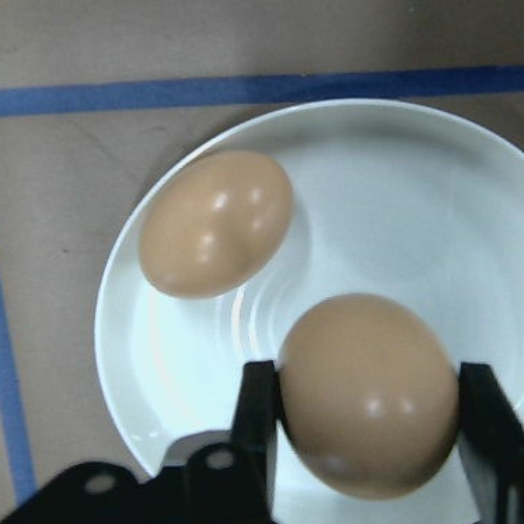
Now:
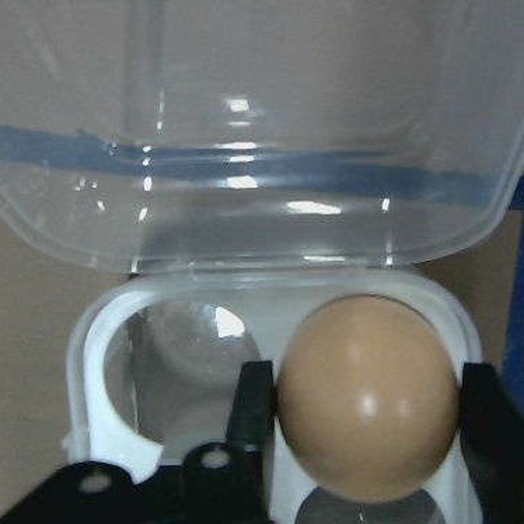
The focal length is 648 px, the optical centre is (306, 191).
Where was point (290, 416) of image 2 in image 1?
moved
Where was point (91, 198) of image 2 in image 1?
out of view
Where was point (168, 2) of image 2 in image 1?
out of view
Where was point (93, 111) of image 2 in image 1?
out of view
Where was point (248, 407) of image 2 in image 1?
on the gripper
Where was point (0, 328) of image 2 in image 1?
out of view
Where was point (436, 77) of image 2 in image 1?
out of view
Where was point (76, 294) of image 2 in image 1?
out of view
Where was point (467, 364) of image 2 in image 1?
on the gripper
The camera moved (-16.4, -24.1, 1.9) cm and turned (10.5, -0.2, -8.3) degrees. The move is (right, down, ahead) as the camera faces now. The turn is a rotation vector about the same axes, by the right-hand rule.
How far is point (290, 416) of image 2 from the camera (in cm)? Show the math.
Same point in image 1: it moved, so can't triangulate
Depth by eye ≈ 14.1 cm
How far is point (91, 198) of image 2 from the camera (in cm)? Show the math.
Same point in image 1: out of view, so can't triangulate
Depth by eye ≈ 18.4 cm
